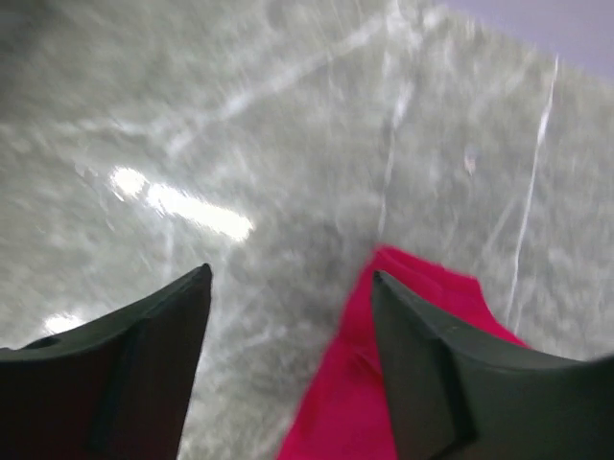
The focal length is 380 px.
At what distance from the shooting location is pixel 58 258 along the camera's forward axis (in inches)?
8.76

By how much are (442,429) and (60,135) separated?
25.0cm

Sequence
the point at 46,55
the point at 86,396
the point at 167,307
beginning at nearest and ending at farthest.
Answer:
the point at 86,396
the point at 167,307
the point at 46,55

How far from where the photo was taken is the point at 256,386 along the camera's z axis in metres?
0.233

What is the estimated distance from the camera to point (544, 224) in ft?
0.829

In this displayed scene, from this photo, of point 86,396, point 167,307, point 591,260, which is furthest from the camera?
point 591,260

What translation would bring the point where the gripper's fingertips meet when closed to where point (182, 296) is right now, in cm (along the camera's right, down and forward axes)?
(-3.2, 0.2, -3.5)

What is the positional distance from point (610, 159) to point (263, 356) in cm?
27.2

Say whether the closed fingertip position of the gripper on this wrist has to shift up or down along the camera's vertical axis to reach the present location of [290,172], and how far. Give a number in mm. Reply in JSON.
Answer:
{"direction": "up", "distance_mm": 55}

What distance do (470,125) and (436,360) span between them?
21.6 centimetres

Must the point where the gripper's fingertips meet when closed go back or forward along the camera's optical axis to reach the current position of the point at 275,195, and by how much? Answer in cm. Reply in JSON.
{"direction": "forward", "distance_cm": 8.6}

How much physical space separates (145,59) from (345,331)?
0.210 metres

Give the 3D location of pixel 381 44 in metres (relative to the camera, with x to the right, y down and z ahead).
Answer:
(0.049, -0.123, 0.243)

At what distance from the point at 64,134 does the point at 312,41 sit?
0.163 m

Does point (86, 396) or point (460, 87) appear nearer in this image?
point (86, 396)

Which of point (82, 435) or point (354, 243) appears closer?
point (82, 435)

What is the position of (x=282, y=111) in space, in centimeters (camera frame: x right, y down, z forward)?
(-1.5, -7.6, 23.6)

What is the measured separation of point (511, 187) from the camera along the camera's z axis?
25.1 centimetres

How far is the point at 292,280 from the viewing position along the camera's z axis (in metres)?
0.236

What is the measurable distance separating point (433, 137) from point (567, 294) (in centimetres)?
14.2

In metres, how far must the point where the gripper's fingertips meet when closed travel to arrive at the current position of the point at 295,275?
0.087

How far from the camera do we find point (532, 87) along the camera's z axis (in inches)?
9.96

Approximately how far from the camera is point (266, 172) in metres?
0.235

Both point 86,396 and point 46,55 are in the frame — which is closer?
point 86,396

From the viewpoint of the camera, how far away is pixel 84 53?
0.739 feet

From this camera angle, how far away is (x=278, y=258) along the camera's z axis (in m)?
0.235

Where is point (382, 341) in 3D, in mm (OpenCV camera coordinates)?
(26, 37, 127)
